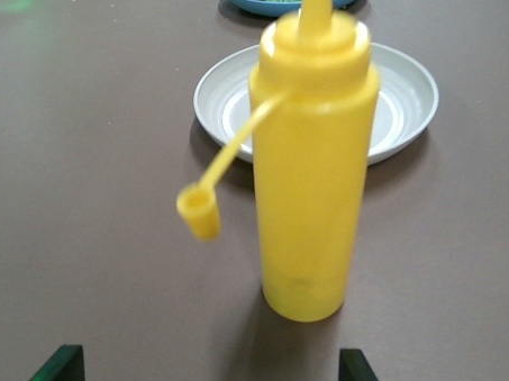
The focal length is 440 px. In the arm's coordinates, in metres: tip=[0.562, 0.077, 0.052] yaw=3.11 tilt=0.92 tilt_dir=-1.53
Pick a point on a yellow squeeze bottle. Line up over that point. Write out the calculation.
Yellow squeeze bottle: at (315, 79)
Spot straight below the gripper: (215, 358)
Offset right in the image ~ 0.041 m
Offset up in the image ~ 0.049 m
Image right, in the arm's axes = (cos(yaw), sin(yaw)) = (cos(3.11), sin(3.11)) = (-1.000, 0.032)
Image up, in the arm's axes = (-sin(yaw), cos(yaw)) = (-0.032, -1.000)
Move = offset right * image right + offset up * image up = 0.041 * (-1.000, 0.032) + 0.049 * (-0.032, -1.000) = (-0.043, -0.048) m
Target = tip + move = (0.562, 0.077) + (-0.043, -0.048) = (0.519, 0.029) m
Distance to move = sqrt((-0.043)**2 + (-0.048)**2) = 0.064 m
Lined up to begin with (within 0.02 m)? 0.064 >= 0.02, so no
